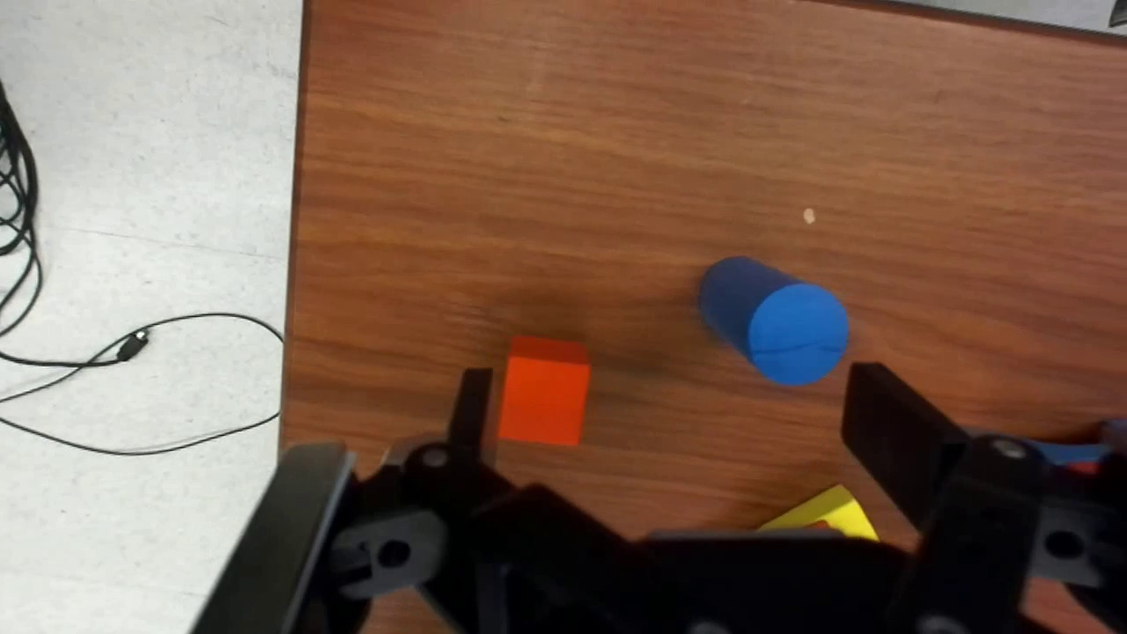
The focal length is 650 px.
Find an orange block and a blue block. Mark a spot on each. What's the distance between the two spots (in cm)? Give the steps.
Orange block: pixel (549, 364), depth ≈ 22.0 cm
Blue block: pixel (777, 315), depth ≈ 18.2 cm
Difference in the image plane ≈ 6.7 cm
Depth difference = 22.0 - 18.2 = 3.8 cm
Distance = √(difference in the image plane² + depth difference²) = √(6.7² + 3.8²) = 7.7 cm
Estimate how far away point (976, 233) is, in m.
0.241
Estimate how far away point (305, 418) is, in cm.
25.5
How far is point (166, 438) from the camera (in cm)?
103.0
